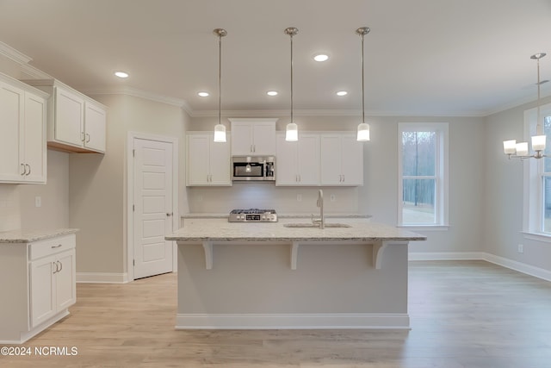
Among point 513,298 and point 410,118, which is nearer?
point 513,298

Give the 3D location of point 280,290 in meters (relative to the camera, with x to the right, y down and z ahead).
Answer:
(0.04, 1.00, 2.70)

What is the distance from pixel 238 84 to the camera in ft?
12.7

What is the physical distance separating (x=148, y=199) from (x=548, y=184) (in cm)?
590

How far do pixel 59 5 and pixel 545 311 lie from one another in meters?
5.32

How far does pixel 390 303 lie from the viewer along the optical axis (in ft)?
8.85

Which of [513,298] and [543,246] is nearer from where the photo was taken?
[513,298]

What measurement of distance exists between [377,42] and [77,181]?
4.10 m

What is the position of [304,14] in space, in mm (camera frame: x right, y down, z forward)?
(232, -1365, 2326)

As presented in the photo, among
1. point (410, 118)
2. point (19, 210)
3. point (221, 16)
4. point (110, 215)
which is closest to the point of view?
point (221, 16)

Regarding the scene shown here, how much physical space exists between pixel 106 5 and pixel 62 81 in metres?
2.12

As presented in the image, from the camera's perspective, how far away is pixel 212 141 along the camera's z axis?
4844mm

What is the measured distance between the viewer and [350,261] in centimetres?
271

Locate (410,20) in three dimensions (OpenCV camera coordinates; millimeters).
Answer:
(1118, -1357, 2398)

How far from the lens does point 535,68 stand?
331cm

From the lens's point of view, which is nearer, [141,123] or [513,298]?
[513,298]

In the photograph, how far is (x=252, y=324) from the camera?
2664mm

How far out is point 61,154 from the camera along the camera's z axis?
3.83 m

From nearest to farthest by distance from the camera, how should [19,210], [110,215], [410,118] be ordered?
[19,210]
[110,215]
[410,118]

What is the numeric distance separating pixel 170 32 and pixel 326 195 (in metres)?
3.49

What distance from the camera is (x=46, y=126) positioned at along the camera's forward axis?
303 cm

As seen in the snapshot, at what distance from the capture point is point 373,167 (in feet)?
16.9

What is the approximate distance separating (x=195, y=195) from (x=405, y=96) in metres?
3.78
